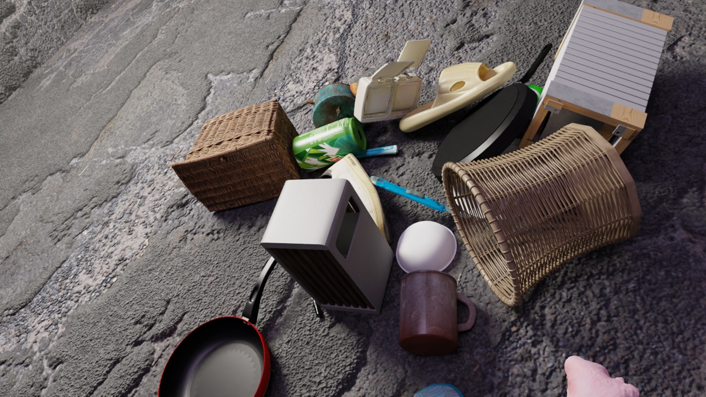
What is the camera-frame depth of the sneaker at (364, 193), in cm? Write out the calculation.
Opposite edges: (321, 175), (391, 241)
Actual span parallel to the image plane ≈ 18.5 cm
Span in the image = sqrt((391 - 321)^2 + (241 - 175)^2) = 96 px
Focal length ≈ 510 px
Depth = focal length * actual span / span in the image = 510 * 18.5 / 96 = 98.3 cm
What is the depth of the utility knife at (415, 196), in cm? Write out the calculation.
Opposite edges: (369, 177), (450, 210)
Actual span parallel to the image plane ≈ 15.7 cm
Span in the image = sqrt((450 - 369)^2 + (210 - 177)^2) = 87 px
Depth = focal length * actual span / span in the image = 510 * 15.7 / 87 = 92.0 cm
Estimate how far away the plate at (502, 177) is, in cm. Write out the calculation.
Opposite edges: (445, 192), (559, 163)
Actual span parallel to the image plane ≈ 21.5 cm
Span in the image = sqrt((559 - 445)^2 + (192 - 163)^2) = 118 px
Depth = focal length * actual span / span in the image = 510 * 21.5 / 118 = 92.9 cm
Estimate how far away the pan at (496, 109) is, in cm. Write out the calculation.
Opposite edges: (436, 152), (550, 48)
Actual span parallel to the image plane ≈ 28.2 cm
Span in the image = sqrt((550 - 436)^2 + (152 - 48)^2) = 154 px
Depth = focal length * actual span / span in the image = 510 * 28.2 / 154 = 93.4 cm
